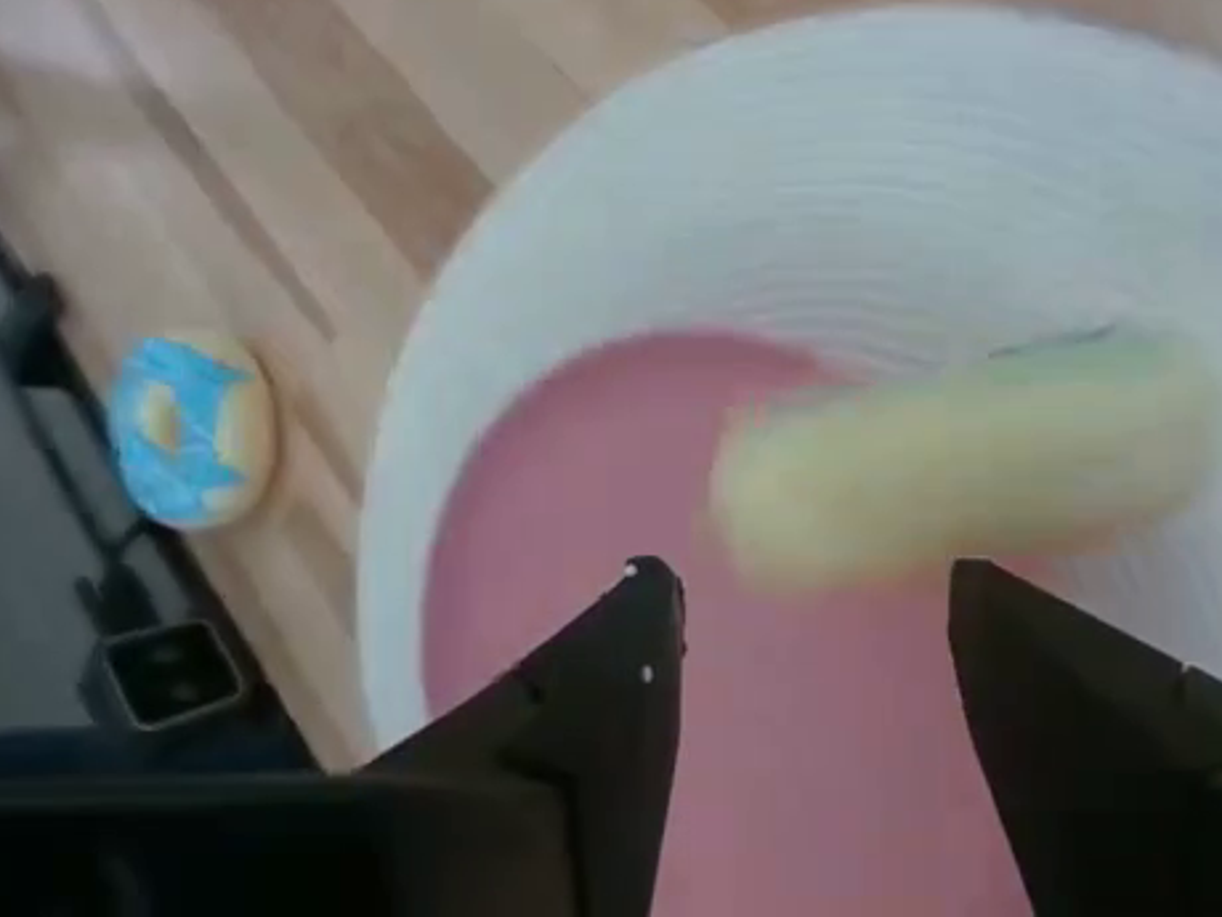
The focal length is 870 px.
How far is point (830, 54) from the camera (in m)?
0.226
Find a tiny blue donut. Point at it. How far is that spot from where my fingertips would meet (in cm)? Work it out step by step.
Where the fingertips would meet: at (817, 594), depth: about 10.9 cm
Tiny blue donut: at (192, 397), depth: about 33.1 cm
Forward = object depth - fingertip depth = 33.1 - 10.9 = 22.2 cm
Right of the fingertips: about -21.9 cm
Down from the fingertips: about -3.8 cm
Distance = sqrt(forward^2 + right^2 + down^2) = sqrt(22.2^2 + (-21.9)^2 + (-3.8)^2) = 31.4 cm
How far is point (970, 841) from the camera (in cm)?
20.6
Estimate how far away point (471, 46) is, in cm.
28.8
